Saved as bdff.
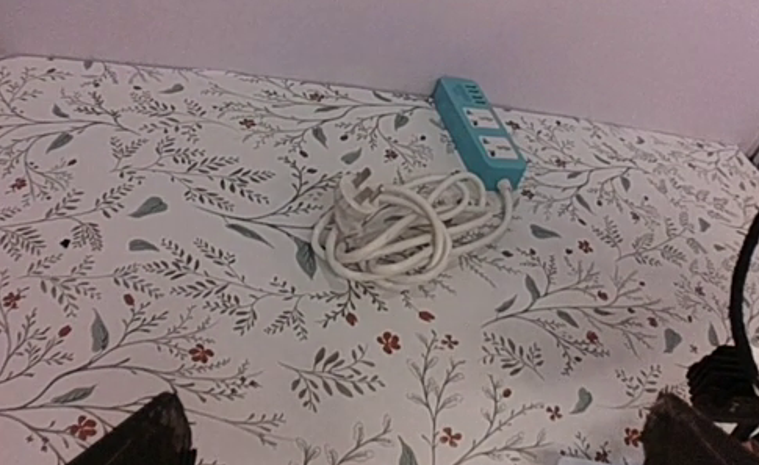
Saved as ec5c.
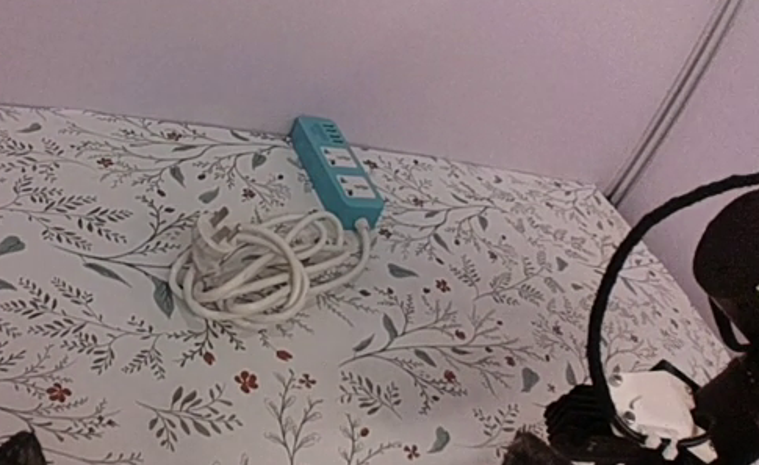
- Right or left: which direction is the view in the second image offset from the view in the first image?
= right
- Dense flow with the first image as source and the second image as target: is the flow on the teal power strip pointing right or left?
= left
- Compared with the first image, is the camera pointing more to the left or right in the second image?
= right
